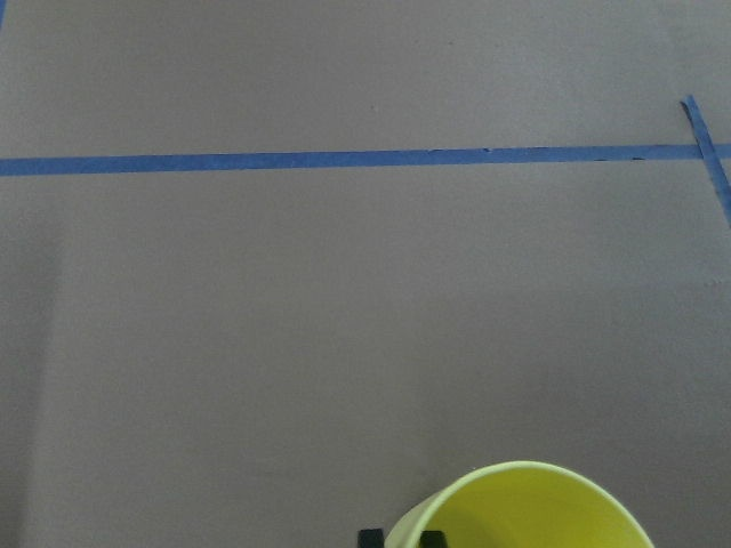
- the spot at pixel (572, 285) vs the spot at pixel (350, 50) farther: The spot at pixel (350, 50)
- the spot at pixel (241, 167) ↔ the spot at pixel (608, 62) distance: 235 mm
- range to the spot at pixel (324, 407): 231 mm
